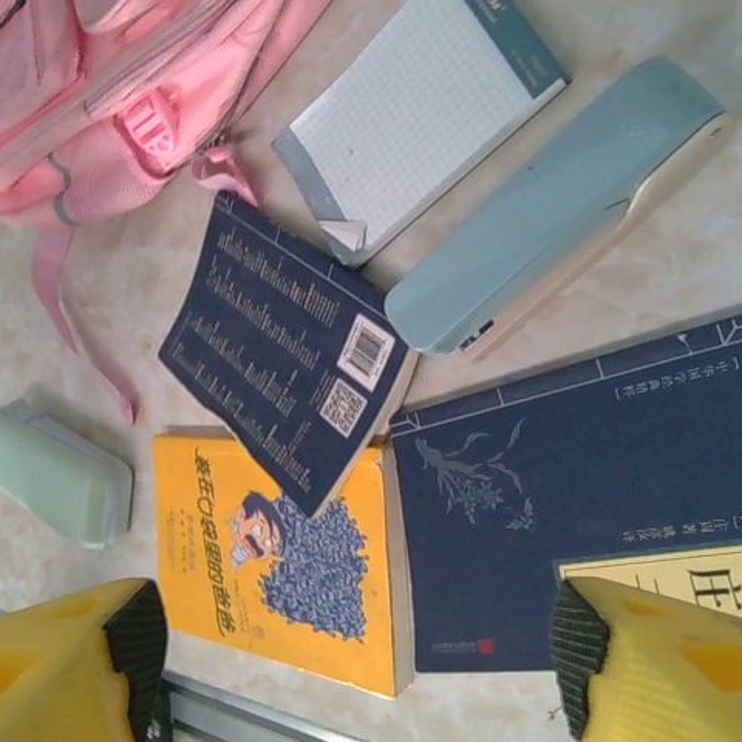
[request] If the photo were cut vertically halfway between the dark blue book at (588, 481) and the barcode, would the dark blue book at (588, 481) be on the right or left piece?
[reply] Right.
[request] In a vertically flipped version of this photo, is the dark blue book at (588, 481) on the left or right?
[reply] Right.
